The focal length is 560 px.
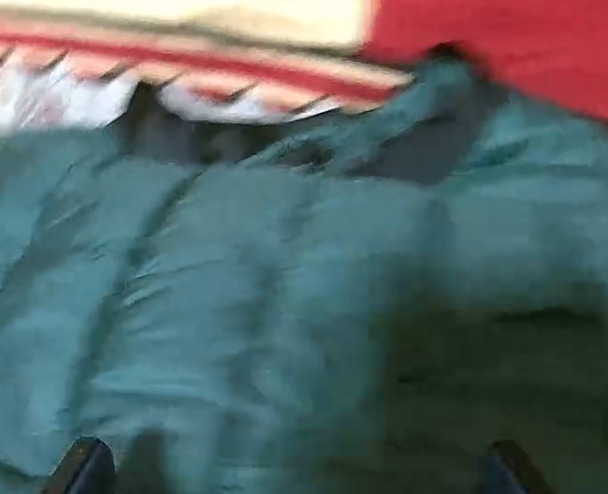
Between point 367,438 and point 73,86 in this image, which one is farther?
point 73,86

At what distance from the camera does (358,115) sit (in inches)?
9.86

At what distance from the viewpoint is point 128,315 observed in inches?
6.06

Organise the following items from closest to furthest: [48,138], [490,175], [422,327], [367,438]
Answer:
1. [367,438]
2. [422,327]
3. [490,175]
4. [48,138]

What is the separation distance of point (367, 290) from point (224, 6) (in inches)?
6.63

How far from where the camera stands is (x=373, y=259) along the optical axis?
168mm

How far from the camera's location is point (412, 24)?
0.781 feet

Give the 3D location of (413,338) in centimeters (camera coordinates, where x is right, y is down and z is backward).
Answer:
(3.0, 2.5, -14.9)

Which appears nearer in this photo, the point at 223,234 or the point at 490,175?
the point at 223,234

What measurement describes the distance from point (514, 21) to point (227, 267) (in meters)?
0.17

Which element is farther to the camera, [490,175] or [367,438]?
[490,175]

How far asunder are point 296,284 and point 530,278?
71 mm

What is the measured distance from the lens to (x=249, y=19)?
25.2 cm

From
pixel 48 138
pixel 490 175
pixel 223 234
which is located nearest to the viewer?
pixel 223 234

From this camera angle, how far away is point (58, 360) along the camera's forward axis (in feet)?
0.48

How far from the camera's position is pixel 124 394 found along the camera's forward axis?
13.5 centimetres

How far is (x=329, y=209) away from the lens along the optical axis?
7.26 inches

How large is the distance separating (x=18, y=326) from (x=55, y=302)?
1.5cm

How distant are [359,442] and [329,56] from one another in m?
0.18

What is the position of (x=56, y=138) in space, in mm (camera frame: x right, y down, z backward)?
(-124, -57, -262)

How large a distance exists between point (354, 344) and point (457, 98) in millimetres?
127

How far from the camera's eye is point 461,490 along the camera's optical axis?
120 mm

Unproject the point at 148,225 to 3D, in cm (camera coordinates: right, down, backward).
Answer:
(-5.2, -0.8, -18.5)
